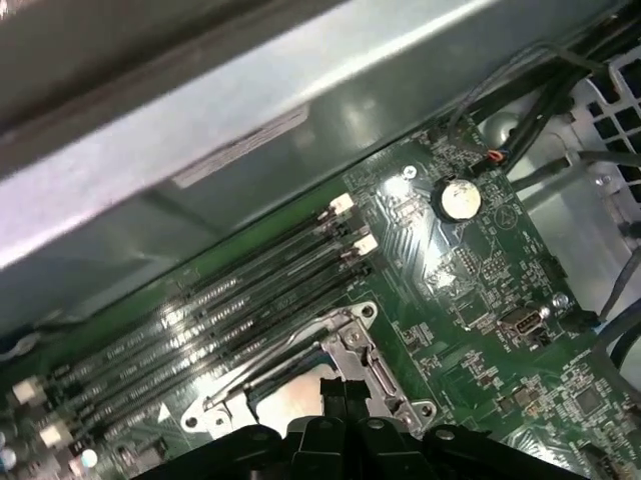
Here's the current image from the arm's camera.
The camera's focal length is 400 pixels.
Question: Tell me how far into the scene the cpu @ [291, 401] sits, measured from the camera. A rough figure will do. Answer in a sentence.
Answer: I'd say 18 cm.

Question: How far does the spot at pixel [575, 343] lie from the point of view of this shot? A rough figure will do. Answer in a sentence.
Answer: It's 20 cm away.

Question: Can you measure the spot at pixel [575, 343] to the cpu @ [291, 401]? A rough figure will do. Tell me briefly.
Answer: 15 cm or so.

